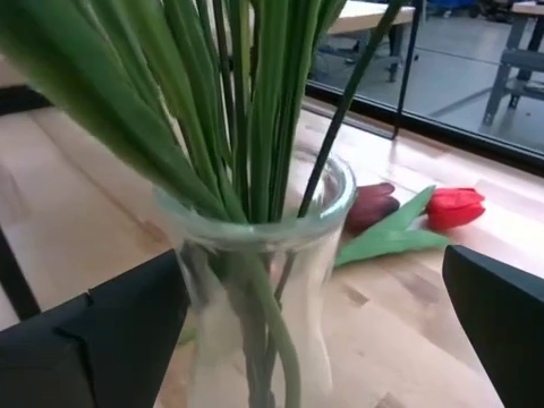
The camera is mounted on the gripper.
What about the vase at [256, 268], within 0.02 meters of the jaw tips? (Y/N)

N

